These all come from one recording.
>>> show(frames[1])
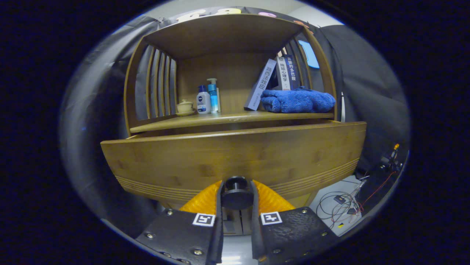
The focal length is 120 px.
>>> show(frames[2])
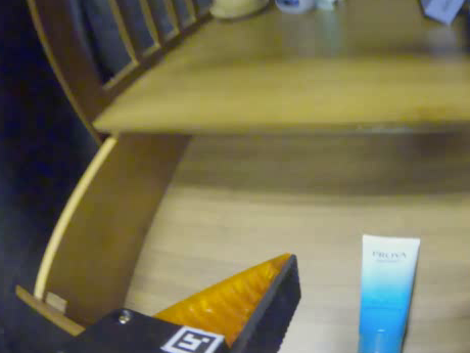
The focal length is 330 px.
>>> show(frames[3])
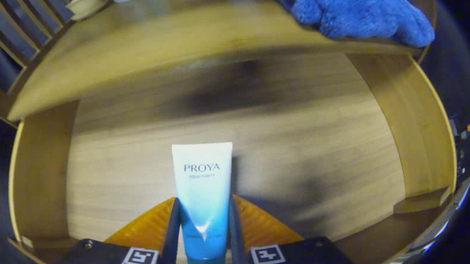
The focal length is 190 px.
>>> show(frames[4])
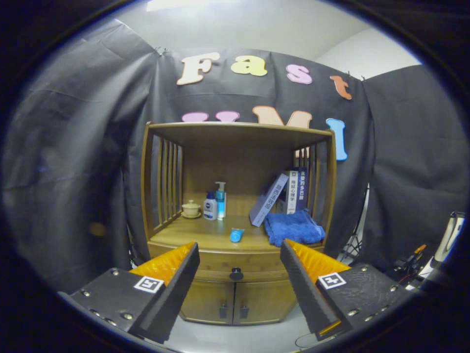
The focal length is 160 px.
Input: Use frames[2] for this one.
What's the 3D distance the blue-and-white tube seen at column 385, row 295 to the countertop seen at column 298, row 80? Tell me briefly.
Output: About 20.6 centimeters.
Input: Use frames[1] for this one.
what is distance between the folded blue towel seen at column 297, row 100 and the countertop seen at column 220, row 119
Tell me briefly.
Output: The distance is about 16.5 centimeters.
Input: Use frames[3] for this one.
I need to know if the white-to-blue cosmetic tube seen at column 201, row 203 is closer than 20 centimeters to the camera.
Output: yes
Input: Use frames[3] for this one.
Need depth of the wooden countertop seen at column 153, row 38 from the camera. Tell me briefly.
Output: Around 14.1 centimeters.
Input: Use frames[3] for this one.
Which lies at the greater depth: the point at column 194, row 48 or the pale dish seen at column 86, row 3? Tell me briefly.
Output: Looks like the pale dish seen at column 86, row 3.
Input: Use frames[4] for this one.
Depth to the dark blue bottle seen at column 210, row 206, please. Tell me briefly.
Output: 64.6 centimeters or so.
